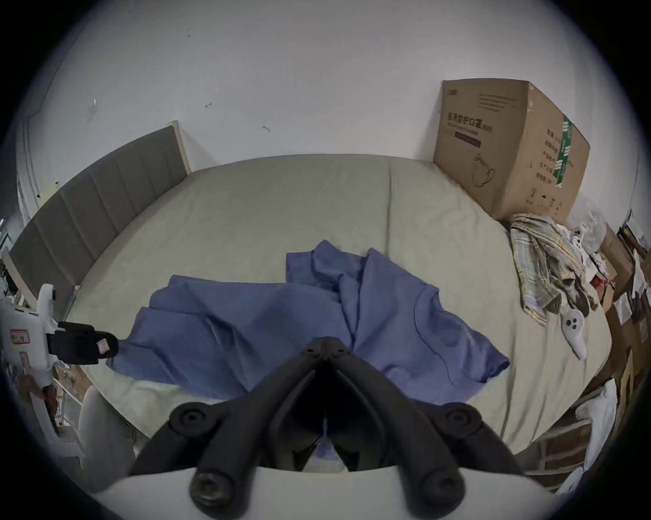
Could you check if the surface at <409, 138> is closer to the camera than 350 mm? no
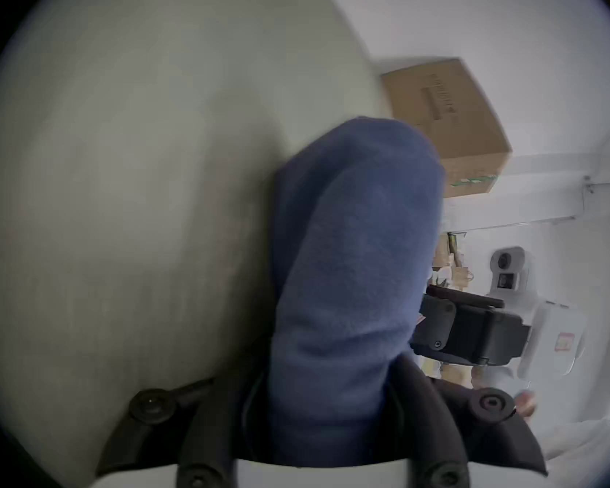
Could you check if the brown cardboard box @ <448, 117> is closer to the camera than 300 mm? no
